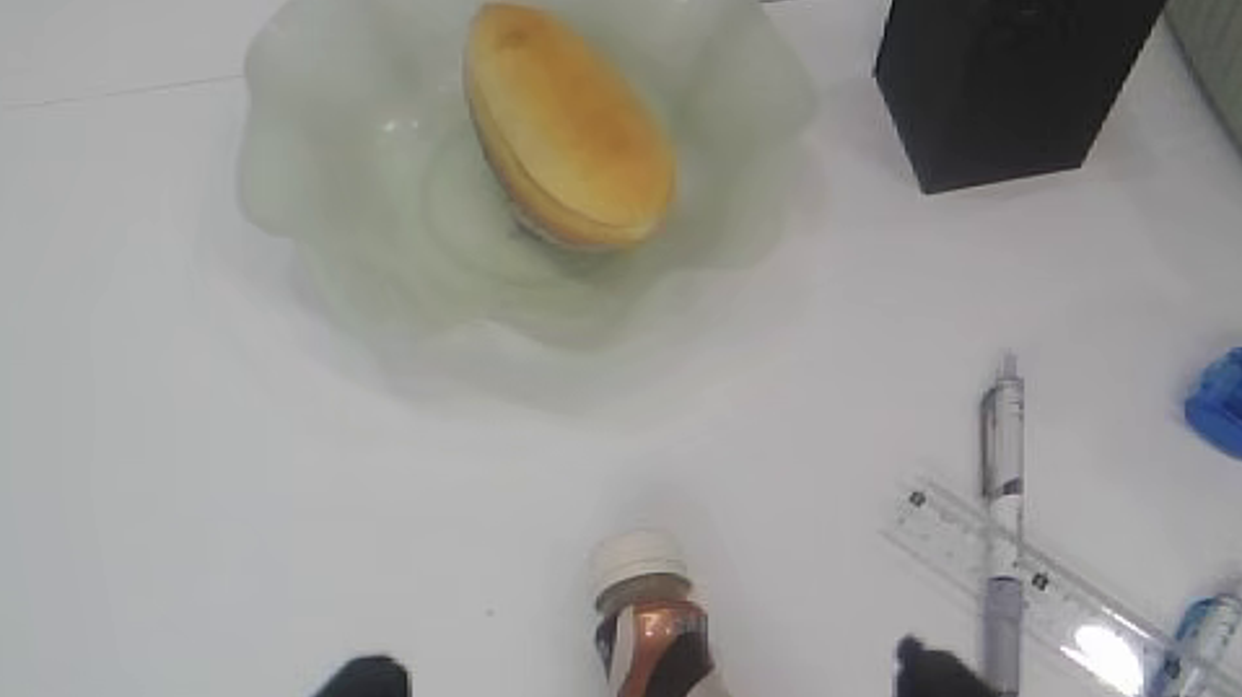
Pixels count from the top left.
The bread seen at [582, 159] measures 6.1 cm across.
